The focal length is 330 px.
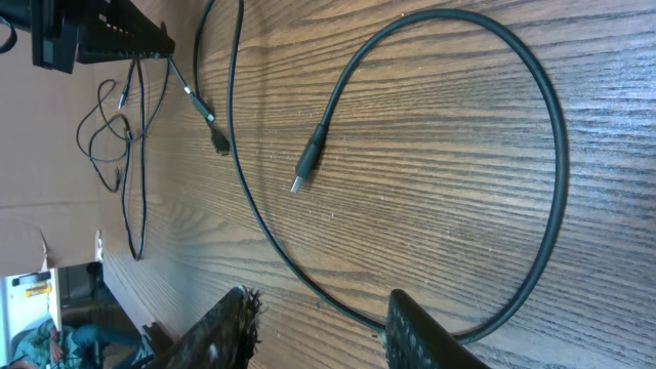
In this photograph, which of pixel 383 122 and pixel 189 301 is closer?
pixel 383 122

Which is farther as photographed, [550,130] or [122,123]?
[122,123]

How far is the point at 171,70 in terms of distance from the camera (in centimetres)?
41.4

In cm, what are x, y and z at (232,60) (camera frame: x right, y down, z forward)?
(-8.2, -10.8, 29.3)

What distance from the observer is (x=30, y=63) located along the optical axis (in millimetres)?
694

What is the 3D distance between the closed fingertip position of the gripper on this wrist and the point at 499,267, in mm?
94

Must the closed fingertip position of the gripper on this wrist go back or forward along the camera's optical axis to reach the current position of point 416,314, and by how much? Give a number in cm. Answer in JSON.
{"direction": "back", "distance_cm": 1.8}

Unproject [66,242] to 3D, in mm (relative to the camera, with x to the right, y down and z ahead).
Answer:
(-596, 137, 757)

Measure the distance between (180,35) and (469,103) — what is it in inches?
14.27

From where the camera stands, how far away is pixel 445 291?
0.546ft

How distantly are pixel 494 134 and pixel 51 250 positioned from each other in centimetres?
92.5

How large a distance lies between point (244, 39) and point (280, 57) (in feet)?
0.20

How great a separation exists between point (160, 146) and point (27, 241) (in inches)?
20.31

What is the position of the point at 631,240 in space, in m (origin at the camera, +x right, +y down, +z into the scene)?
(0.107, 0.020, 0.115)

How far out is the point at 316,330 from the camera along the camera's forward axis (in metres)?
0.24

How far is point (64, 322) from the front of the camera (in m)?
2.67

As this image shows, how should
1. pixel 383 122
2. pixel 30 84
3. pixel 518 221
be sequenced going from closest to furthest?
pixel 518 221, pixel 383 122, pixel 30 84

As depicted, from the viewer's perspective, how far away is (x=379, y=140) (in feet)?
0.63

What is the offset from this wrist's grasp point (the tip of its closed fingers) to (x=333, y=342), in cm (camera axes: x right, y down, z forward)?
(0.6, 7.5, 13.2)

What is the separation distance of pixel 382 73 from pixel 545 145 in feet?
0.30

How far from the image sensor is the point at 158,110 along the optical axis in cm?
45.5

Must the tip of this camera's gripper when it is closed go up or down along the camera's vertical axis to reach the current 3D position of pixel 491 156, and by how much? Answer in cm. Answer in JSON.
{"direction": "up", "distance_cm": 4.7}

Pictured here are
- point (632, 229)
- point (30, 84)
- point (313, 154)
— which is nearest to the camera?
point (632, 229)

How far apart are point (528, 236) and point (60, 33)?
34.8cm

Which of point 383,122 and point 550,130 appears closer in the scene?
point 550,130

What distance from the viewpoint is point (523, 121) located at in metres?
0.14

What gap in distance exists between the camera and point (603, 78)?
0.389 ft
